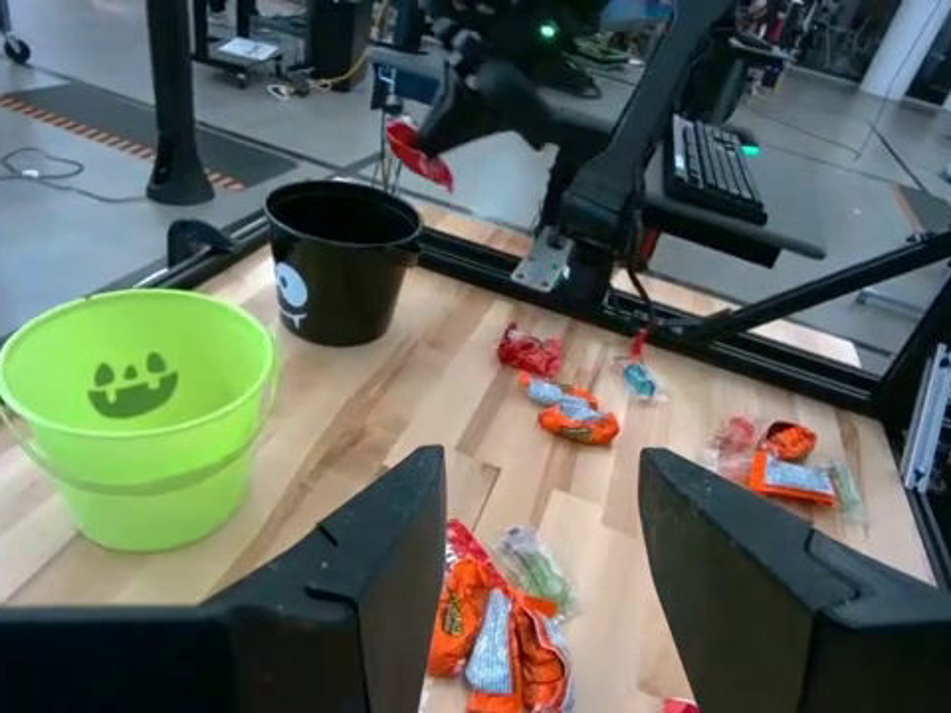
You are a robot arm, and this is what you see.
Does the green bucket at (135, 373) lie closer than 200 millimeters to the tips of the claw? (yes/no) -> No
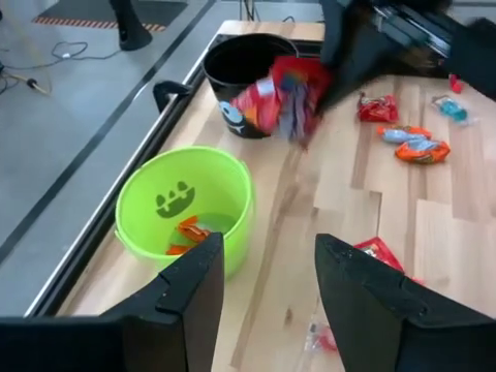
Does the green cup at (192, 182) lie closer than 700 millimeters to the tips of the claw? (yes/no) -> Yes
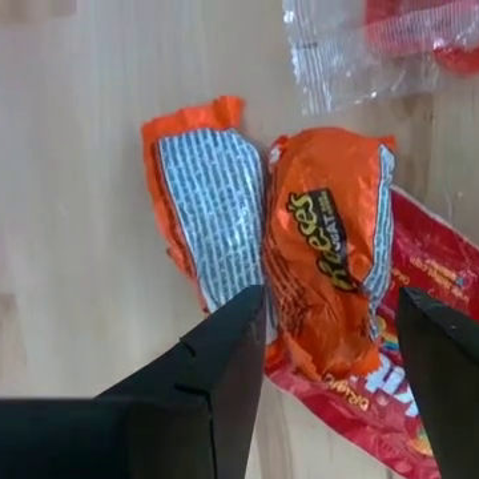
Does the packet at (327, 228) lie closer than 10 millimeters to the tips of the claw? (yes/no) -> No
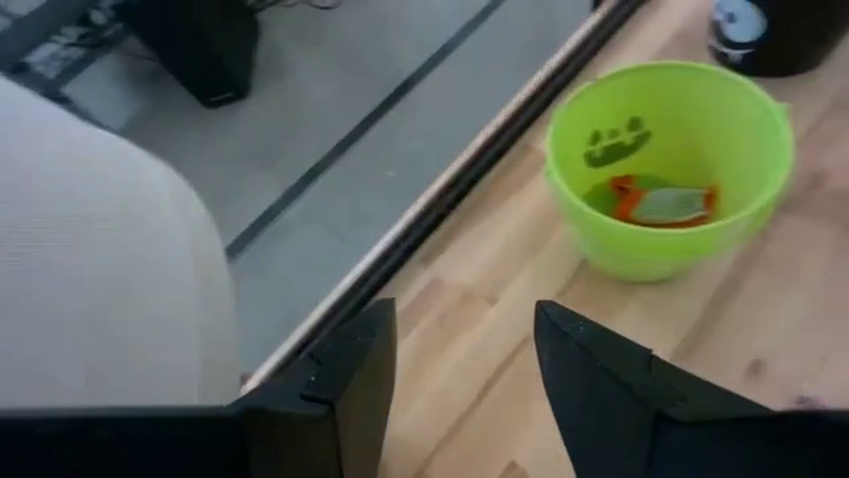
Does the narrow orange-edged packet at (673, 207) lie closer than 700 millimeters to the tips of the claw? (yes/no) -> Yes
